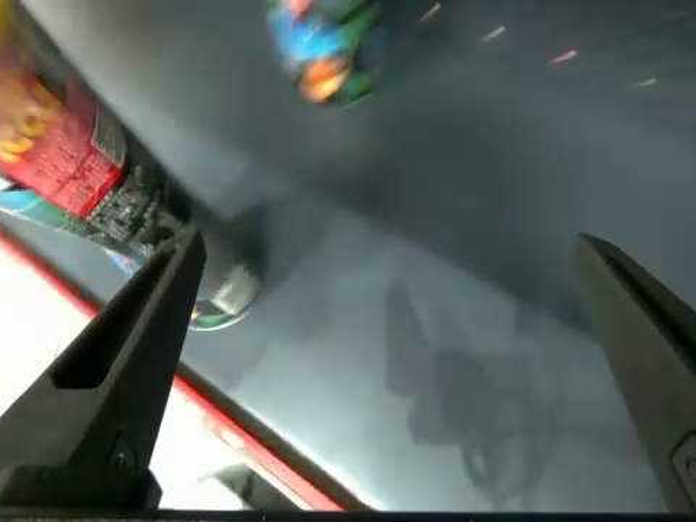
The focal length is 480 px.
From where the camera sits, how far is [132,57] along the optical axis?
1.425 ft

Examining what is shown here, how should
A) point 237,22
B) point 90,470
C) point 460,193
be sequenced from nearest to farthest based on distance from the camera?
point 90,470 → point 460,193 → point 237,22

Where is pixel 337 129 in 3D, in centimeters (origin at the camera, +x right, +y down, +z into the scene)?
(-0.9, -10.0, 36.3)

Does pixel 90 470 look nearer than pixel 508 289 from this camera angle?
Yes

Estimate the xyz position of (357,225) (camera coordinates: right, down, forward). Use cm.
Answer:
(0.6, -2.4, 32.4)

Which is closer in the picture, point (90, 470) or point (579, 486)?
point (90, 470)

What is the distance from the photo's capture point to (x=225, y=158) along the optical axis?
1.199ft

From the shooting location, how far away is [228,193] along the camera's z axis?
1.154 ft

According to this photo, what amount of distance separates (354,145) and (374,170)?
2.8cm

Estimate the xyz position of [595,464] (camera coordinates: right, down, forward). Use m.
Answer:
(0.128, 0.106, 0.242)

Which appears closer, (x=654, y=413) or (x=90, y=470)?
(x=90, y=470)

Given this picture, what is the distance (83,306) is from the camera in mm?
327

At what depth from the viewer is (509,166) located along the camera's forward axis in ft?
1.07

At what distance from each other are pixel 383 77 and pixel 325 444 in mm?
275

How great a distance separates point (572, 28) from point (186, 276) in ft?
1.22

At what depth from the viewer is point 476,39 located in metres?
0.37

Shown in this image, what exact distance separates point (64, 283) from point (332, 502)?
0.24 metres

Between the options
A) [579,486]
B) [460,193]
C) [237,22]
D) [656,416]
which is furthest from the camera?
[237,22]

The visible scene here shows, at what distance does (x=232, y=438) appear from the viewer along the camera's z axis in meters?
0.28

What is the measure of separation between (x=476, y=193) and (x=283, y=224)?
0.442 ft

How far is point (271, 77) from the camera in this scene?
0.40 metres

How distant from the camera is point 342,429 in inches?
10.69

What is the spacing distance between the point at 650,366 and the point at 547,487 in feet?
0.61
